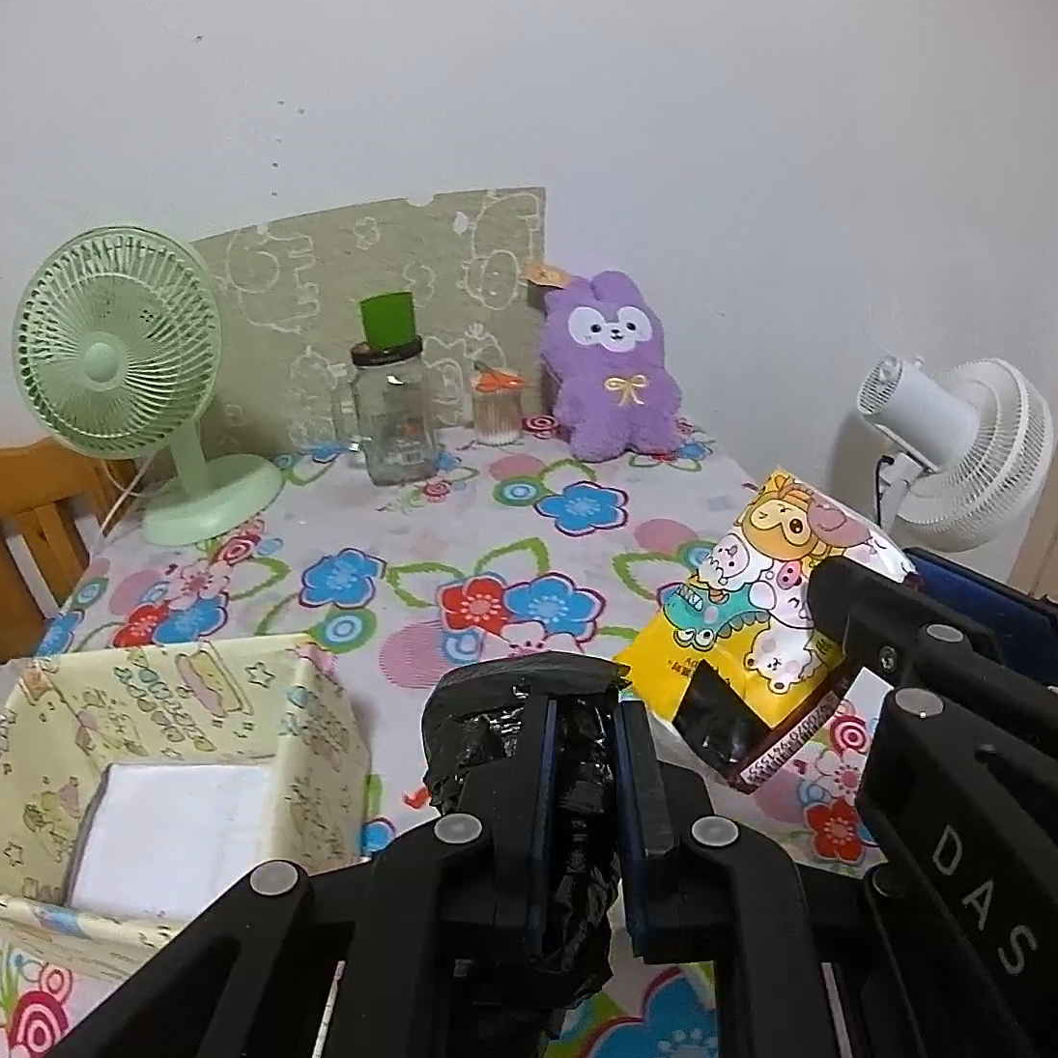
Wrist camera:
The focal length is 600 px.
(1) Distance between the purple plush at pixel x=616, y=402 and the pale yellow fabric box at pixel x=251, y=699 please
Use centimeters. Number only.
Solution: 44.9
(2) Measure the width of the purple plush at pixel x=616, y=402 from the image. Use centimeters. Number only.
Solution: 11.8
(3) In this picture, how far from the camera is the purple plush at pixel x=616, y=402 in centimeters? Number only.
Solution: 59.0
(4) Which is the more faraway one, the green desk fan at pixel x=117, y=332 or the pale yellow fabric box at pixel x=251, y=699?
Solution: green desk fan
